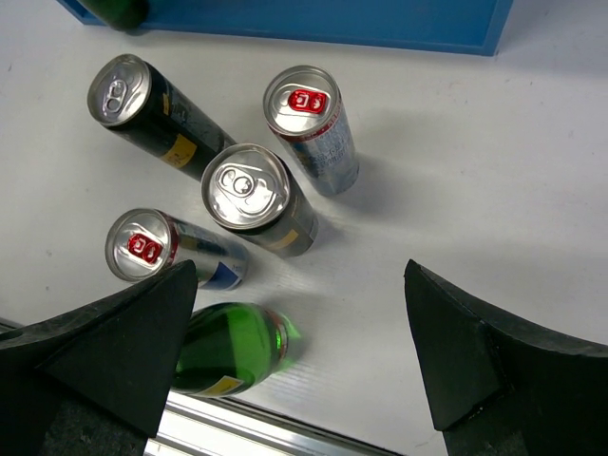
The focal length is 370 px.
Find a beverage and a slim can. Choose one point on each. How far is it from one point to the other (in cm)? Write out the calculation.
Beverage: at (254, 199), depth ~ 21.9 cm
Slim can: at (305, 113), depth ~ 24.1 cm
Gap across the image ~ 6.4 cm
Depth gap = 24.1 - 21.9 = 2.2 cm
Straight-line distance = sqrt(gap across the image**2 + depth gap**2) = sqrt(6.4**2 + 2.2**2) = 6.8 cm
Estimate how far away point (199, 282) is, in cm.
30.0
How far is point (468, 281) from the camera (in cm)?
31.9
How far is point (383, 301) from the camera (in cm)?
33.2
